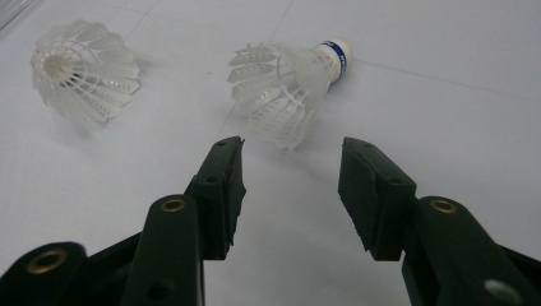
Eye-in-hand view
| the point at 114,185 distance from lens | 0.173 m |
| the point at 33,29 distance from lens | 0.248 m |
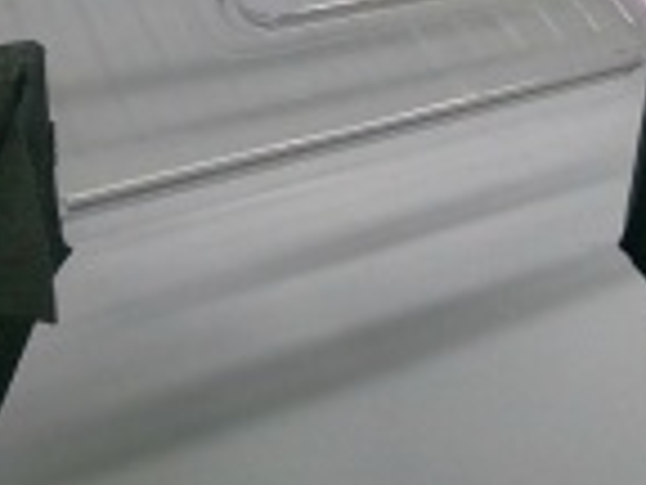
| the point at 513,195 distance from lens | 0.184 m |
| the point at 361,127 distance from lens | 0.183 m |
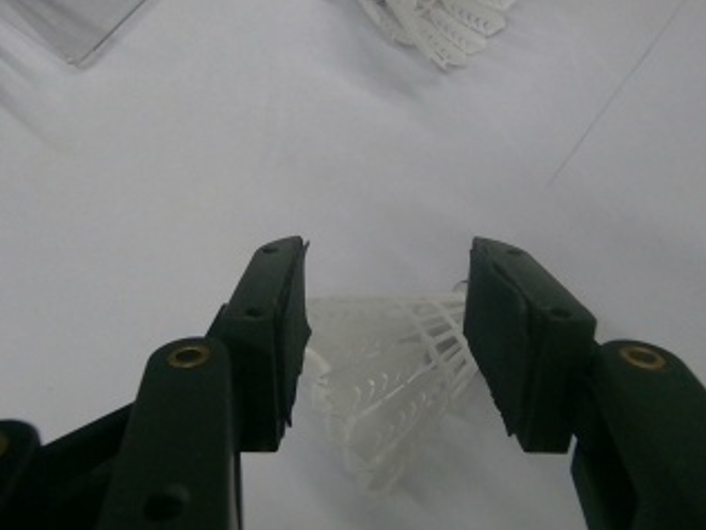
| the point at 626,201 distance from lens | 0.171 m |
| the point at 12,344 distance from lens | 0.205 m |
